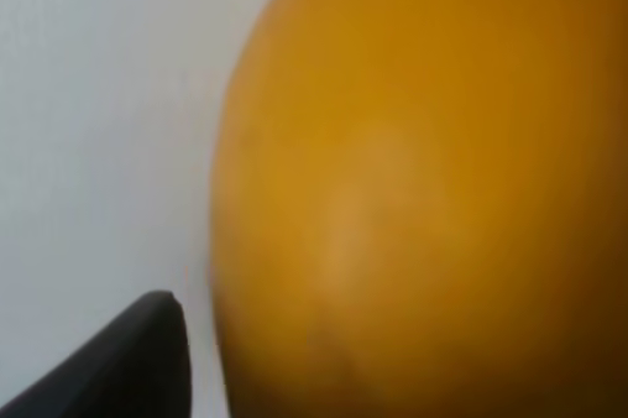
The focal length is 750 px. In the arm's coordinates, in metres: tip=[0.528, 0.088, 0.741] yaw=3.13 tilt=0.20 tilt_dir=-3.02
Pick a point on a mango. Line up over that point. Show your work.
Mango: pixel (448, 166)
Spot straight below the gripper: (388, 251)
Offset right in the picture ≈ -0.003 m
Offset up in the picture ≈ 0.041 m
Picture right, in the arm's axes = (cos(yaw), sin(yaw)) = (cos(3.13), sin(3.13)) = (-1.000, 0.012)
Picture up, in the arm's axes = (-sin(yaw), cos(yaw)) = (-0.012, -1.000)
Move = offset right × picture right + offset up × picture up = -0.003 × (-1.000, 0.012) + 0.041 × (-0.012, -1.000) = (0.003, -0.041) m
Goal = tip + move = (0.528, 0.088) + (0.003, -0.041) = (0.531, 0.047) m
Distance to move = √(0.003² + (-0.041)²) = 0.041 m
Lined up already (within 0.02 m)? 0.041 ≥ 0.02, so no
